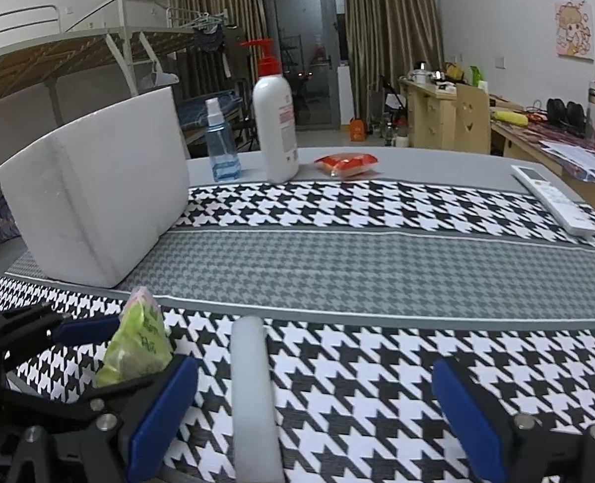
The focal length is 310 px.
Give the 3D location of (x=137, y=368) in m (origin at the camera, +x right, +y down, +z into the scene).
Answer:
(-0.079, 0.059, 0.124)

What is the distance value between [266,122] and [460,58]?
9.964 ft

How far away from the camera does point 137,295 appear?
0.527 ft

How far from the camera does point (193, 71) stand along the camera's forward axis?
138.22 inches

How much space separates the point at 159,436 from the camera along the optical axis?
71 mm

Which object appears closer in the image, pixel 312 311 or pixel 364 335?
pixel 364 335

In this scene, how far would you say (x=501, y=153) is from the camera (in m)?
0.876

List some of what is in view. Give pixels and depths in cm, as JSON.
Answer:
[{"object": "red snack packet", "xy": [346, 164], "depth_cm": 38.5}, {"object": "white pump bottle", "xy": [275, 128], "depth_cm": 36.8}, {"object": "small blue spray bottle", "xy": [219, 143], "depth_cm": 42.4}, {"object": "white remote control", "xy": [554, 200], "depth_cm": 27.2}]

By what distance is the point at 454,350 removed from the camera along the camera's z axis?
0.160 m

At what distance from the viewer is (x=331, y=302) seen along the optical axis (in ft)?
0.690

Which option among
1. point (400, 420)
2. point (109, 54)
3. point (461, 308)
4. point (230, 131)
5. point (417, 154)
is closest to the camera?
point (400, 420)

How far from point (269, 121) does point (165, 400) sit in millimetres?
346

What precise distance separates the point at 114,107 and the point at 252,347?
24.9 centimetres

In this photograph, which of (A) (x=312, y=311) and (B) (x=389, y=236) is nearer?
(A) (x=312, y=311)

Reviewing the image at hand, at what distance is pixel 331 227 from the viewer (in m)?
0.298

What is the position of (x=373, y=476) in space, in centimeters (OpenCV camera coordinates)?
(3.5, 10.8, 10.7)

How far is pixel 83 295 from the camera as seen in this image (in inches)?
10.07

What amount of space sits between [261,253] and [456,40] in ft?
10.882
